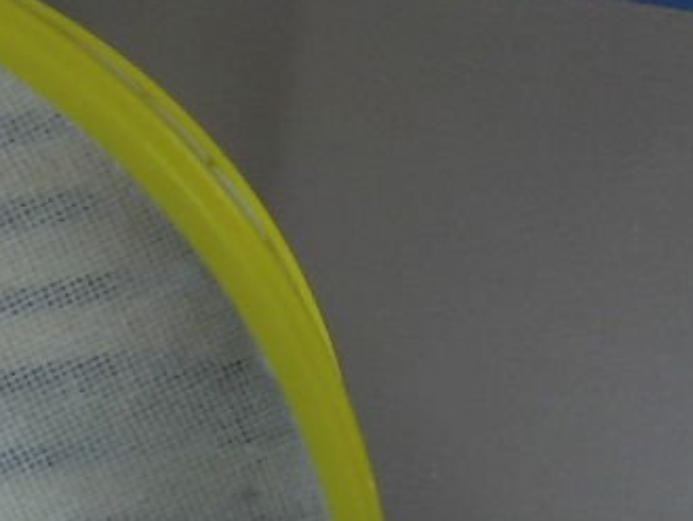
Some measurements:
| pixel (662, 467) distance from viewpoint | 27.4 cm |
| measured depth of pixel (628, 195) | 26.6 cm |
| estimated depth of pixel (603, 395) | 27.0 cm |
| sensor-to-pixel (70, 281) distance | 17.3 cm |
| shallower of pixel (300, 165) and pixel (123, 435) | pixel (123, 435) |
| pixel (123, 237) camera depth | 17.1 cm |
